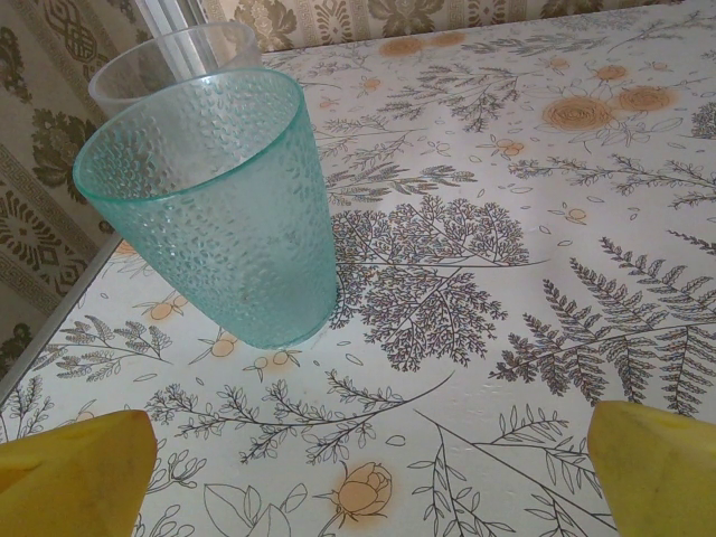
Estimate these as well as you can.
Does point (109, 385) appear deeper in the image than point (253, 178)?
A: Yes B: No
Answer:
A: Yes
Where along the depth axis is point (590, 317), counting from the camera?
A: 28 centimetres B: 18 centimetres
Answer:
B: 18 centimetres
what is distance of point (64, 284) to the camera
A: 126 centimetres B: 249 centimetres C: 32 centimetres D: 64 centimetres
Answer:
C: 32 centimetres
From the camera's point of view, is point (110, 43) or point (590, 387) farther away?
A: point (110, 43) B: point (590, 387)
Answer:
A: point (110, 43)
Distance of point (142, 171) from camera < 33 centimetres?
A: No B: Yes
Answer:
B: Yes
